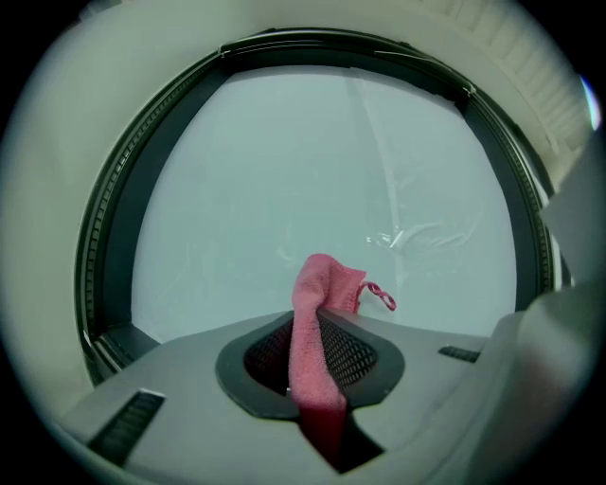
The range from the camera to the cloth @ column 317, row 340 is four inches.
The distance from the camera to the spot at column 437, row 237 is six inches.
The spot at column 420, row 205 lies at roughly seven inches from the camera.
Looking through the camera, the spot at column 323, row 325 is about four inches away.
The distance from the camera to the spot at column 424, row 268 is six inches.
